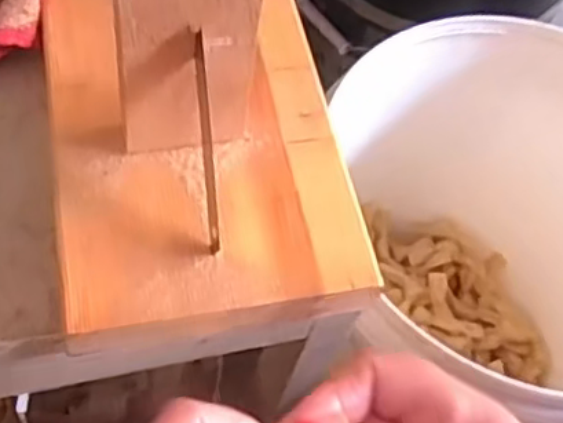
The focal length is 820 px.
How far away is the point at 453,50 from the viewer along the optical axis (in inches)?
25.84

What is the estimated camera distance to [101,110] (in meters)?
0.401

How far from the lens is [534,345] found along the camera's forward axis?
0.837m

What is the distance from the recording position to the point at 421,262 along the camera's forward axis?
0.865m

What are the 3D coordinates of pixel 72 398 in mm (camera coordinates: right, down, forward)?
(-193, 169, 752)

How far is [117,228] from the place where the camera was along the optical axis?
371mm

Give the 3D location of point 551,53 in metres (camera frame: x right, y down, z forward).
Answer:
(0.214, -0.129, 0.675)

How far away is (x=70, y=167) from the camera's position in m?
0.379

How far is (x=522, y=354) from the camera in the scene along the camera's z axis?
0.833m

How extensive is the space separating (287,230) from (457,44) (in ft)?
1.102

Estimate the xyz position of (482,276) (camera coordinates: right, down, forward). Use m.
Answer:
(0.199, 0.062, 0.866)

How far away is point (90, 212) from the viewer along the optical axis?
37.2 cm

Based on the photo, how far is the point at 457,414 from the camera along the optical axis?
0.298m

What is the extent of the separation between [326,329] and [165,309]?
0.124 meters
